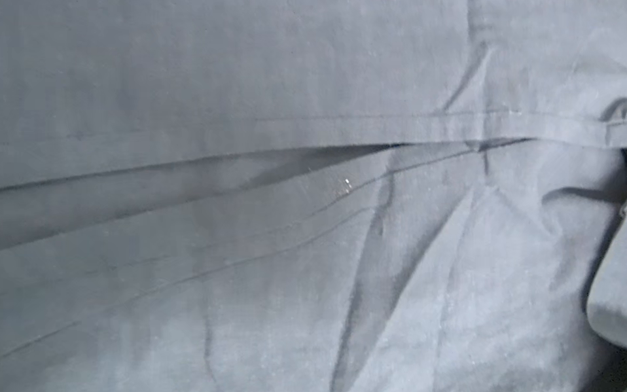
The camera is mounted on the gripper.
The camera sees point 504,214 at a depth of 0.174 m.
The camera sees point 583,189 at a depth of 0.192 m.
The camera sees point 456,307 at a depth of 0.175 m.
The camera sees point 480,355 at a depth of 0.180 m.
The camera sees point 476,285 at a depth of 0.178 m.
